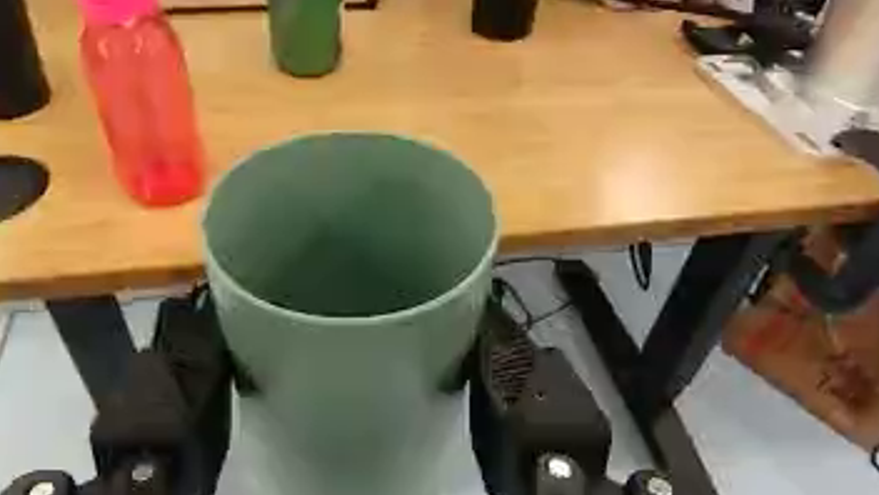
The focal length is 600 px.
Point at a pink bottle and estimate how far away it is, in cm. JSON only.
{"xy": [146, 98], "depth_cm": 39.5}
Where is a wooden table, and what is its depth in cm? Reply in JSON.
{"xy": [583, 143], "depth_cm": 52.9}
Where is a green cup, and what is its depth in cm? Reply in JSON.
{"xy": [345, 453], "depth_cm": 15.7}
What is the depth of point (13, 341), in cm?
120.5
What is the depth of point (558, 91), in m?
0.597
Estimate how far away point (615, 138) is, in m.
0.535
